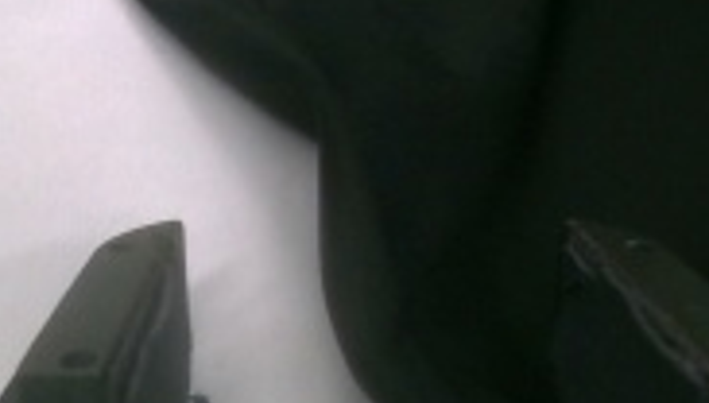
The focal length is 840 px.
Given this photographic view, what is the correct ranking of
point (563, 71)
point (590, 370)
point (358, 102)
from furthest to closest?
1. point (563, 71)
2. point (358, 102)
3. point (590, 370)

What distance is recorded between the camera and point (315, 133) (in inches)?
4.26

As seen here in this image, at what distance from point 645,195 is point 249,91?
5.7 cm

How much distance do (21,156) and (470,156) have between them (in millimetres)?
63

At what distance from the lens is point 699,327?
0.074 metres

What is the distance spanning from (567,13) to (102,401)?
104mm

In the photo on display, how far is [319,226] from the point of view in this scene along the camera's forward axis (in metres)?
0.101

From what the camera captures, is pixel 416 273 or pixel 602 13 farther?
pixel 602 13

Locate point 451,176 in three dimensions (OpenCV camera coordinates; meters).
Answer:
(0.012, -0.003, 0.108)

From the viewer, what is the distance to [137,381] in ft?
0.229

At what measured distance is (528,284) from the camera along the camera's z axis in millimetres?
106

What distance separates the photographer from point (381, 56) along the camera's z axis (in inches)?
4.60

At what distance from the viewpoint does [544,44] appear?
13.1 centimetres

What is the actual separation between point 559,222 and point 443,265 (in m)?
0.021

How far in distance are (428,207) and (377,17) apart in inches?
1.30

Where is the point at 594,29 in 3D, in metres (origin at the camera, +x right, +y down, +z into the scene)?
(0.038, -0.028, 0.140)

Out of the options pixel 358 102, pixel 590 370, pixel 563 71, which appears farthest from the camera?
pixel 563 71

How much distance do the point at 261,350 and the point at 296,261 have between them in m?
0.012

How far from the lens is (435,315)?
0.325 feet

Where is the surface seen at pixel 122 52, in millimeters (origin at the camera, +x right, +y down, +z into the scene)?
(-35, -23, 125)

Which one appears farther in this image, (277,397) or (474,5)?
(474,5)

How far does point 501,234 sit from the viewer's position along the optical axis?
0.109 metres

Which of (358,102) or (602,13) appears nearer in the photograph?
(358,102)
